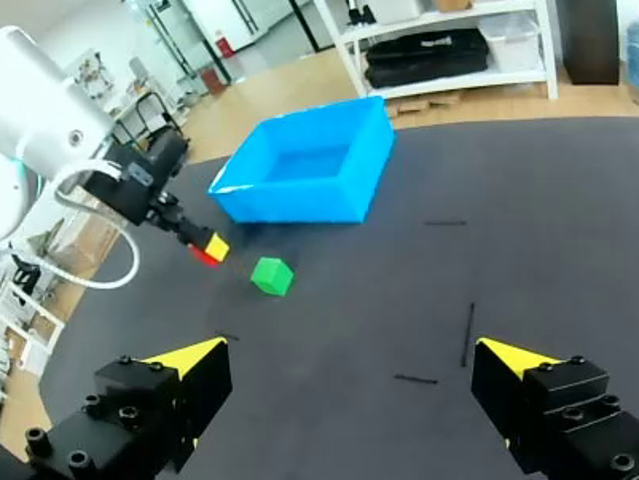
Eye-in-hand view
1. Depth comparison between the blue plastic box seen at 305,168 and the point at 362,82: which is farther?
That would be the point at 362,82.
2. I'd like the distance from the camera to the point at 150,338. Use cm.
It's 43.9 centimeters away.
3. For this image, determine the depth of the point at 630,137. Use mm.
262 millimeters or so.
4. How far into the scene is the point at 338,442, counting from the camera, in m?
Roughly 0.241 meters.
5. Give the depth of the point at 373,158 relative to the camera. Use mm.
395 millimeters from the camera.
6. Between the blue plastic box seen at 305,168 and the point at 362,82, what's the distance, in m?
Best guess: 1.567 meters.
